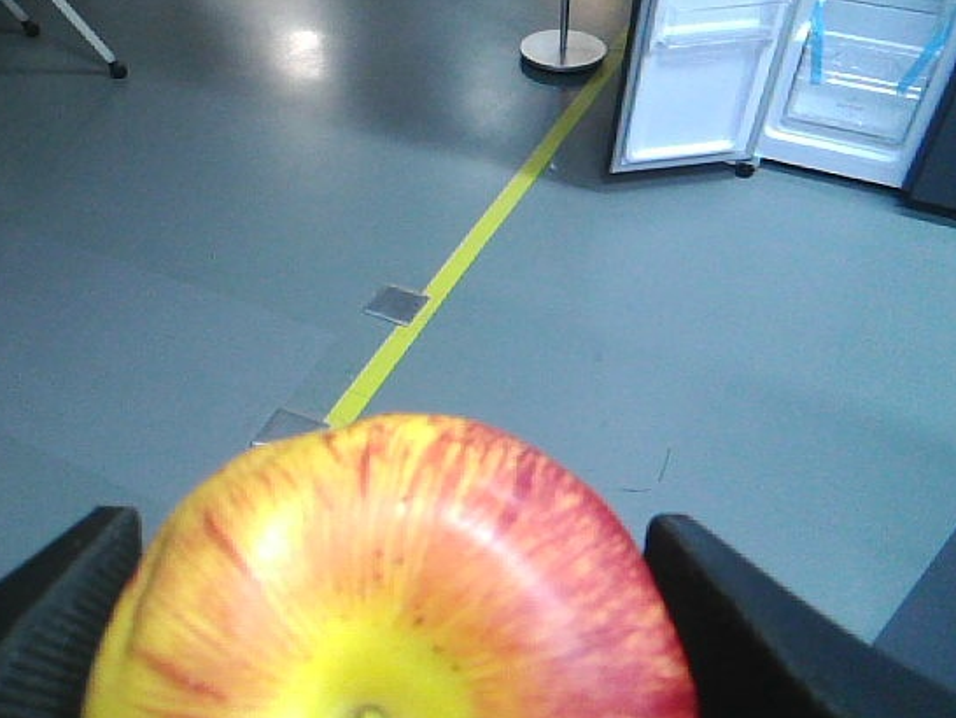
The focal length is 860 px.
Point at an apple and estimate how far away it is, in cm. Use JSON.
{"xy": [393, 612], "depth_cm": 9.0}
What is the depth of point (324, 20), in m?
3.133
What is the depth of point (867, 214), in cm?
215.0
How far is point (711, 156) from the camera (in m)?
2.235
